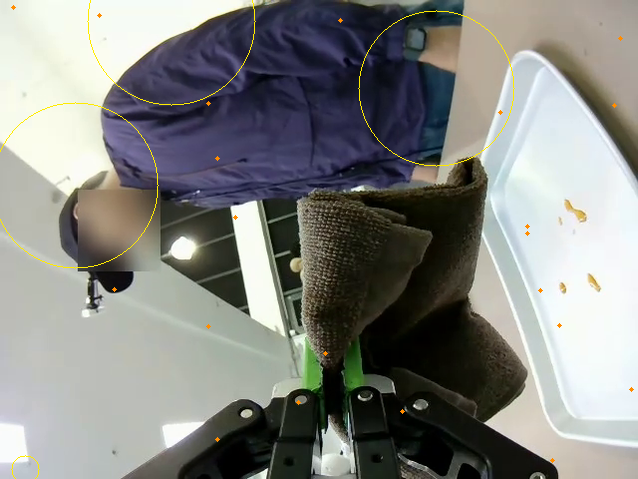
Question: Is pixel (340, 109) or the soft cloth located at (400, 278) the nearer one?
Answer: Between the soft cloth located at (400, 278) and pixel (340, 109), the nearer to the camera turns out to be the soft cloth located at (400, 278).

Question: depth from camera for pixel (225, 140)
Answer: The depth of pixel (225, 140) is 64.5 cm.

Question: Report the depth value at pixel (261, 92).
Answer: The distance from the camera to pixel (261, 92) is 61.1 cm.

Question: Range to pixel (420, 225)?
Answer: Along the camera's viewing axis, pixel (420, 225) is 12.9 cm out.

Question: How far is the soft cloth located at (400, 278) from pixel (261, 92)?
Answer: Straight-line distance, the soft cloth located at (400, 278) to pixel (261, 92): 58.3 cm.

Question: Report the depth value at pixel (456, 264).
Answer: By my estimate, pixel (456, 264) is 14.0 cm from the camera.

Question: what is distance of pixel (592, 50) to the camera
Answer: Relative to the camera, pixel (592, 50) sits at a depth of 19.2 cm.

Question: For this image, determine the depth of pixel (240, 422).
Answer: The z-distance from the camera to pixel (240, 422) is 9.3 cm.

